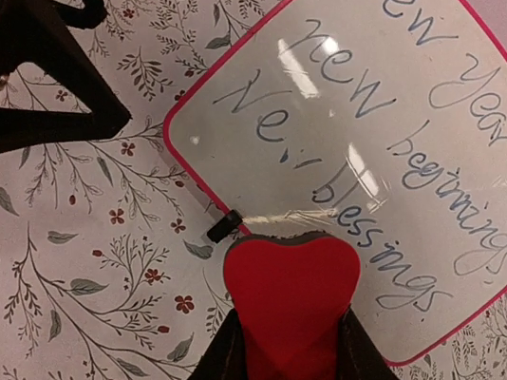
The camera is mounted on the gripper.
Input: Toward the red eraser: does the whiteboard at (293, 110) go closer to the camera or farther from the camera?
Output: closer
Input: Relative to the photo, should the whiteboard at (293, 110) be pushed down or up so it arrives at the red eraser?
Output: down
